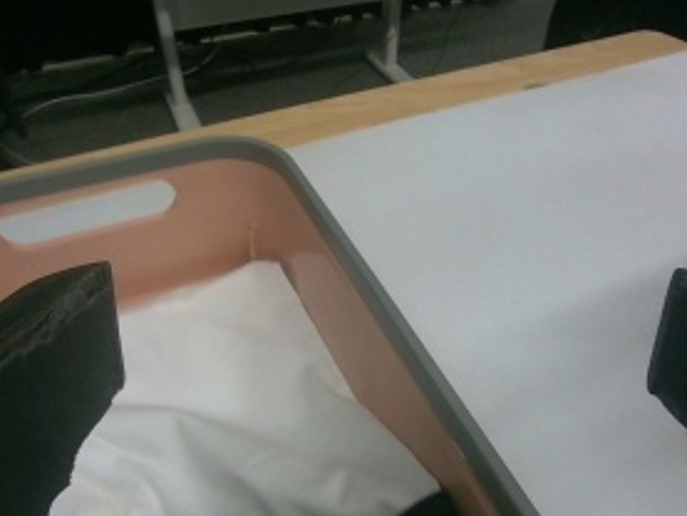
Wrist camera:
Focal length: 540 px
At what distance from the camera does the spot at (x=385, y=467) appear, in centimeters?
The depth is 19.3 centimeters.

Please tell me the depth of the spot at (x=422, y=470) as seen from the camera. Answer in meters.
Around 0.187 meters.

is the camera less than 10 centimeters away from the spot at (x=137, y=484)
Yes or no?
no

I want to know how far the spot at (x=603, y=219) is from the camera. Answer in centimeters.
36.5 centimeters or so.

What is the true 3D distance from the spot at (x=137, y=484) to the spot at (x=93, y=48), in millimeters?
That's roughly 2115 millimeters.

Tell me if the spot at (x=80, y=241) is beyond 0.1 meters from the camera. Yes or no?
yes

